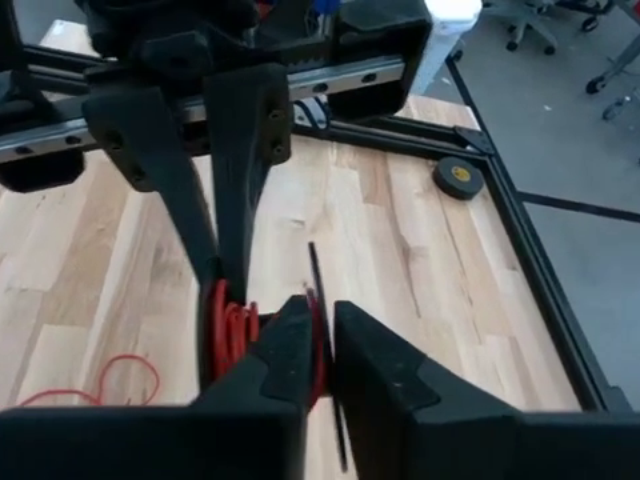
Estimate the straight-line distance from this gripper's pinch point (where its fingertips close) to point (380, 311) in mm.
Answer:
412

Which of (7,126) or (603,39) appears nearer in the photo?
(7,126)

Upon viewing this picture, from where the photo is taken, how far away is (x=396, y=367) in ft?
0.234

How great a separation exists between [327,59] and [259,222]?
0.379m

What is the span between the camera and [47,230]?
439 mm

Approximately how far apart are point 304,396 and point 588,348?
602mm

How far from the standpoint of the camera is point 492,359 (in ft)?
1.702

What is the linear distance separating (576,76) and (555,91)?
0.407 meters

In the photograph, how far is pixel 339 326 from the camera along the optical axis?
0.298 feet

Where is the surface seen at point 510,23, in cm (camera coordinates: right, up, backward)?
(143.5, 165.0, -340.7)

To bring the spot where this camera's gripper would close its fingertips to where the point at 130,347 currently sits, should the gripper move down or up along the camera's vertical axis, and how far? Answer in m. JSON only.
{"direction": "down", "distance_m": 0.083}

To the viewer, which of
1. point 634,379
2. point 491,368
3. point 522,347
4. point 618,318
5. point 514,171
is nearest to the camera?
point 491,368

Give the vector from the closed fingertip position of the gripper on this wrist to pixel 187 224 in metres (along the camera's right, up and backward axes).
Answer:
(-0.044, 0.024, -0.029)

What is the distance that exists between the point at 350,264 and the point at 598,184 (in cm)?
234.8

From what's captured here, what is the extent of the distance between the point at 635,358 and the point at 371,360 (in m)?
2.050

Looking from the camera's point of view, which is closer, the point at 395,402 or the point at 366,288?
the point at 395,402

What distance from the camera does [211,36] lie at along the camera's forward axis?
0.152 m

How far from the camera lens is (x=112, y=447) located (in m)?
0.034

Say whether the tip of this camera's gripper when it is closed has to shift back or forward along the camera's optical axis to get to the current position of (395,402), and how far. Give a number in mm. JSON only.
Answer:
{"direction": "back", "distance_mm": 46}

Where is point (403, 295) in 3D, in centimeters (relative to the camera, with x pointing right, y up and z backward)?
(10.0, -6.7, -53.6)

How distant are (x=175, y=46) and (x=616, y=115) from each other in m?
3.507

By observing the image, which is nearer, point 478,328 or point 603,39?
point 478,328

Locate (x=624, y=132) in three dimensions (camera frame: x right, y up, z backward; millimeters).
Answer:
(1891, 670, -2854)

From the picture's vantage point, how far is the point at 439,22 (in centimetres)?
158.5

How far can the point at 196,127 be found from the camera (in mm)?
167

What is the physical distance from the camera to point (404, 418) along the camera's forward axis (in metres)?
0.060

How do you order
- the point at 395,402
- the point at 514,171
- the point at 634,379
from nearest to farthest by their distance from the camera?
the point at 395,402 < the point at 634,379 < the point at 514,171
